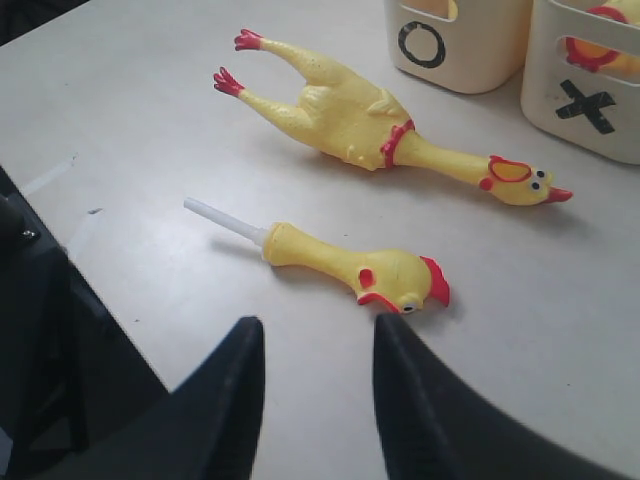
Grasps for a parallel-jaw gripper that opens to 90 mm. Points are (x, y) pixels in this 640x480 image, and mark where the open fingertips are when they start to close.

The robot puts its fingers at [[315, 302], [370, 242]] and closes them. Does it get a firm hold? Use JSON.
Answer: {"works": true}

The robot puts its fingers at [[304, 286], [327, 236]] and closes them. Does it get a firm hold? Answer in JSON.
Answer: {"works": true}

